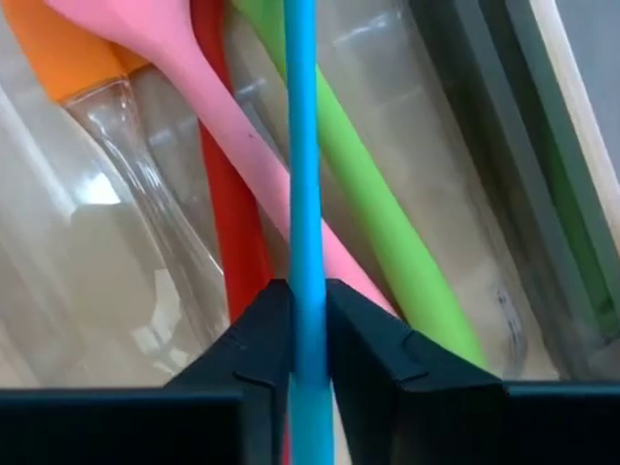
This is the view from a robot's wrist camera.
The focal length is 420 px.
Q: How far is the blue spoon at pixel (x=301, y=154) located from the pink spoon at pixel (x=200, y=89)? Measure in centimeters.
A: 3.6
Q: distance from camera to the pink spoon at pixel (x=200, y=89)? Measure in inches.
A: 4.3
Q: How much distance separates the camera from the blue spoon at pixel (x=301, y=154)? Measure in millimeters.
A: 95
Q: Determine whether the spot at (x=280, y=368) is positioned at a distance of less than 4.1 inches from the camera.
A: yes
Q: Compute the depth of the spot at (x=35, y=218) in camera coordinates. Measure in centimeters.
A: 11.6
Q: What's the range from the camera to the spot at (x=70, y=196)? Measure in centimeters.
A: 11.7
